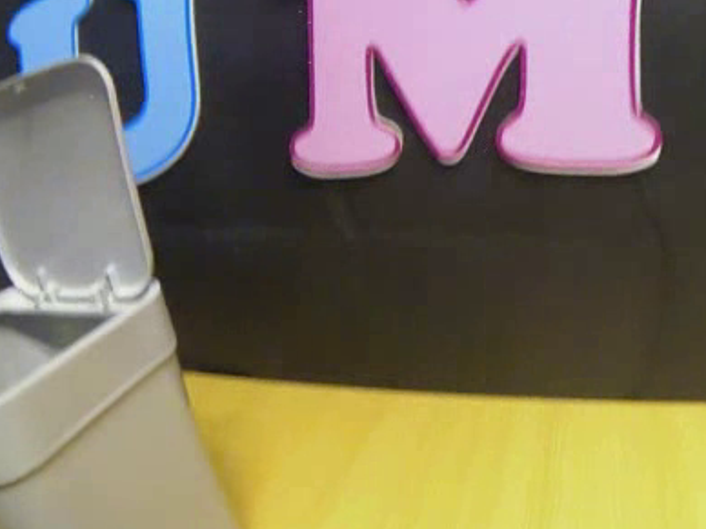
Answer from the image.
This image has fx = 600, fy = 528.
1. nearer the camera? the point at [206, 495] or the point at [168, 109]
point at [206, 495]
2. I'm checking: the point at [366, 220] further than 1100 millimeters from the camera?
no
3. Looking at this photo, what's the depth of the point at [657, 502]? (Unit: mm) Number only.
438
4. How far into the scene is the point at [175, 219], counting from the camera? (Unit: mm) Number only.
682
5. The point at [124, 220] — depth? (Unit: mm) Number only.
397
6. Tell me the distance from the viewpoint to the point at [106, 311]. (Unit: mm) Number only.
419
